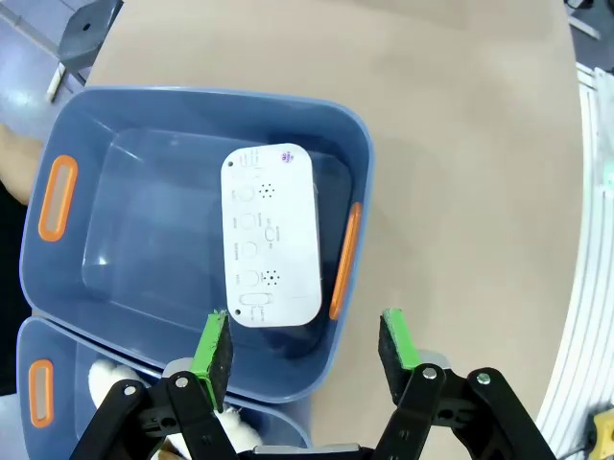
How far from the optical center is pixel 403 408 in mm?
85

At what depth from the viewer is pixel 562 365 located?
384 mm

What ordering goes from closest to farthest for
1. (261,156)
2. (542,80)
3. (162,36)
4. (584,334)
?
1. (261,156)
2. (542,80)
3. (162,36)
4. (584,334)

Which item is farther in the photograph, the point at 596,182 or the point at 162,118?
the point at 596,182

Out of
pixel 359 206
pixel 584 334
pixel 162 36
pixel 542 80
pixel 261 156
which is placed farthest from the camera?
pixel 584 334

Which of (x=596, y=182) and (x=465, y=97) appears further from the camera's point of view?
(x=596, y=182)

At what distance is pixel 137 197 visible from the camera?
325 millimetres

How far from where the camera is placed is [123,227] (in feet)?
1.068

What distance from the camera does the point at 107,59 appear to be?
356mm

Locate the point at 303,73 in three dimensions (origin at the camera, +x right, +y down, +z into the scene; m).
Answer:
(-0.003, -0.159, 0.316)

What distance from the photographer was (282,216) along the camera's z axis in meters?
0.244

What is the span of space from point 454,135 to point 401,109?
5.4 cm

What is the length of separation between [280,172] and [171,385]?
181 mm

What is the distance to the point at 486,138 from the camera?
28.6 cm

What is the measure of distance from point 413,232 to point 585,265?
0.328m

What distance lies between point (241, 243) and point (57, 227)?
198 mm

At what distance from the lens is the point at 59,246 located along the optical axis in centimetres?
28.0

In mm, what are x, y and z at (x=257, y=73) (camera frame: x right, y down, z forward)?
(-49, -163, 322)

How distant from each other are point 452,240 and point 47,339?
1.266 ft

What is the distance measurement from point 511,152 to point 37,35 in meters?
1.681

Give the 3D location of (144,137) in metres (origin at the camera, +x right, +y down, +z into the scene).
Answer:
(-0.169, -0.102, 0.326)

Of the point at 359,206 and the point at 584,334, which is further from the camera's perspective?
the point at 584,334

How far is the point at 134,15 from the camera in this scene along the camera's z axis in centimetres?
35.7
